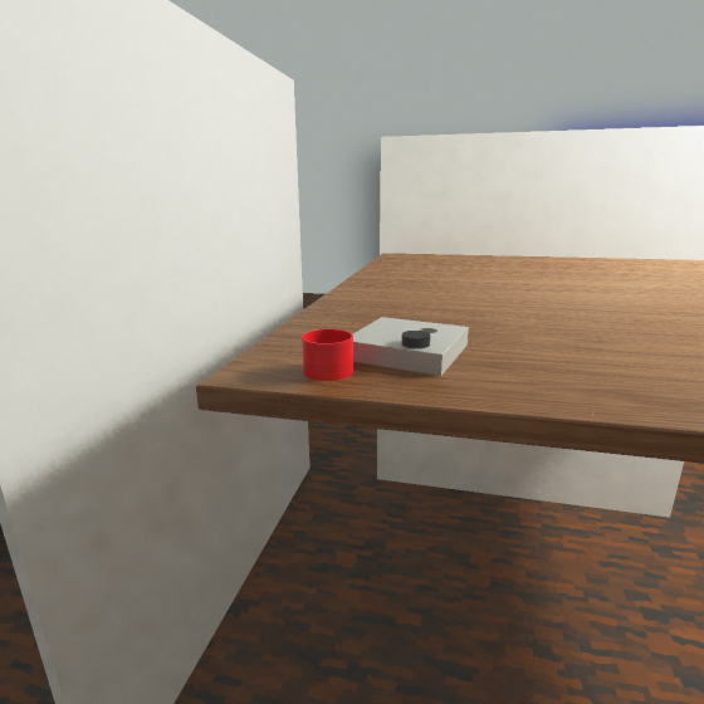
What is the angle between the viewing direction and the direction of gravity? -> 71°
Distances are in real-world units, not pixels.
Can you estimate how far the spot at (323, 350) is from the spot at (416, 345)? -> 0.11 metres
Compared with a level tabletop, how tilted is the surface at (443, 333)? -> 1°
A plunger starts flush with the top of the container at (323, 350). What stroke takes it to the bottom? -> 0.04 metres
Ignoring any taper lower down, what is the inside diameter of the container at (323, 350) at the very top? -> 0.05 metres
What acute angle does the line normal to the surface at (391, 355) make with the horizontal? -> 1°
